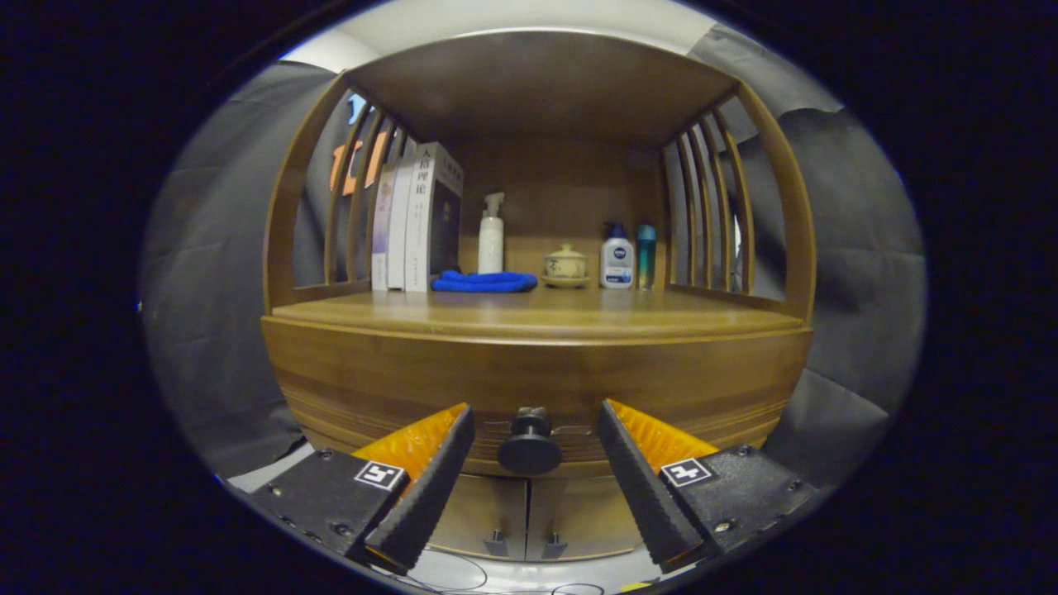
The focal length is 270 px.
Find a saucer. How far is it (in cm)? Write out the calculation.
Position in the image: (567, 283)
Endpoints: (543, 281), (587, 282)
Apparent span = √((587 - 543)² + (282 - 281)²) = 44 px
Real span ≈ 7.4 cm
Distance from the camera = focal length · real span / apparent span = 270 · 7.4 / 44 = 45.4 cm
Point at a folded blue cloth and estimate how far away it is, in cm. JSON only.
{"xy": [483, 282], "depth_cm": 37.3}
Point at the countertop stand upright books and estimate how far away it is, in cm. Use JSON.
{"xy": [417, 219], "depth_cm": 34.3}
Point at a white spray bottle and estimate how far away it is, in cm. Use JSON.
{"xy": [491, 235], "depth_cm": 45.8}
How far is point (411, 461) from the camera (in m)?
0.079
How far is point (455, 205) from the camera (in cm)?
45.4
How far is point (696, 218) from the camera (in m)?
0.378
